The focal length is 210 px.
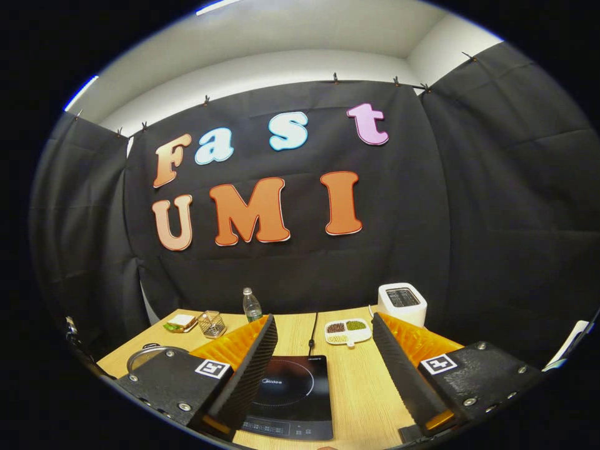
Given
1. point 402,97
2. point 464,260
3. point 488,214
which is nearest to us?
point 488,214

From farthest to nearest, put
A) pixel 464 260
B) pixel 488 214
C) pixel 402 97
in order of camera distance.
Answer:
pixel 402 97 → pixel 464 260 → pixel 488 214

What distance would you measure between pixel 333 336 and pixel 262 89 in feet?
4.742

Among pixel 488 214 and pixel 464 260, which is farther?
pixel 464 260

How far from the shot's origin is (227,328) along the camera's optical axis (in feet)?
2.328

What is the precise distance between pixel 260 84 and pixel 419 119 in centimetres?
100.0

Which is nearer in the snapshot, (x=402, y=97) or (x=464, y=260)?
(x=464, y=260)

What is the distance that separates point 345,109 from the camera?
2.895ft

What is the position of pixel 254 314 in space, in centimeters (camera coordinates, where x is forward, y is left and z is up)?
(65.2, 17.7, -36.7)

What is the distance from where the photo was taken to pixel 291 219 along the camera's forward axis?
914mm

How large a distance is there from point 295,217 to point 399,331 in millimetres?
824

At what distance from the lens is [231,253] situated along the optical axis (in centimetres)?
93.7

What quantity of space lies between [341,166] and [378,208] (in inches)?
11.27

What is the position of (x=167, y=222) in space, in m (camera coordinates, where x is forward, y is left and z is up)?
(0.953, 0.763, 0.020)

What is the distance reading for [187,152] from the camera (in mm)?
941

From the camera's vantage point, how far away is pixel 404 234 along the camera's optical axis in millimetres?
877

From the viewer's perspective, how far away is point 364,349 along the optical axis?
486mm

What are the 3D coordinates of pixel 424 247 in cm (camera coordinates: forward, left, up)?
(86.8, -63.0, -12.7)

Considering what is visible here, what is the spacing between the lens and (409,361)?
0.211ft

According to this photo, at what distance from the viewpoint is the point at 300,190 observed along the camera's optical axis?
35.62 inches

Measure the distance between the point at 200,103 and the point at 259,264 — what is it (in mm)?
1245

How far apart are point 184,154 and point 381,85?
4.141 ft
